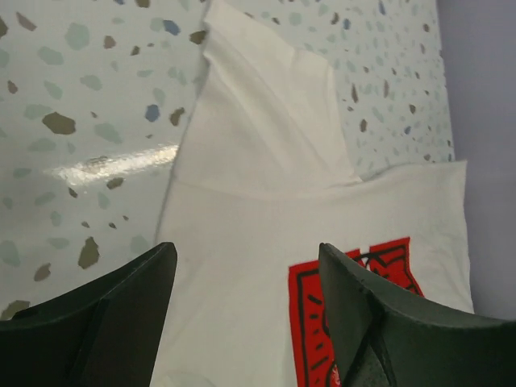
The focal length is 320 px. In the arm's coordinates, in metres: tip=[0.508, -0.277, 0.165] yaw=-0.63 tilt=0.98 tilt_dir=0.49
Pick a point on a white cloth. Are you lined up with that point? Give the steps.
White cloth: pixel (266, 187)
Going straight down, the gripper lands at: (155, 223)
Offset right in the picture ≈ 0.118 m
Offset up in the picture ≈ 0.034 m
Picture right, in the arm's axes = (cos(yaw), sin(yaw)) = (cos(-0.63), sin(-0.63)) = (0.808, -0.589)
Picture up, in the arm's axes = (-sin(yaw), cos(yaw)) = (0.589, 0.808)
Move = offset right * picture right + offset up * picture up = 0.118 * (0.808, -0.589) + 0.034 * (0.589, 0.808) = (0.115, -0.042) m
Target = tip + move = (0.508, -0.277) + (0.115, -0.042) = (0.623, -0.319) m
Length of the move = sqrt(0.115^2 + (-0.042)^2) = 0.122 m
Lined up (within 0.02 m)? 0.122 >= 0.02, so no
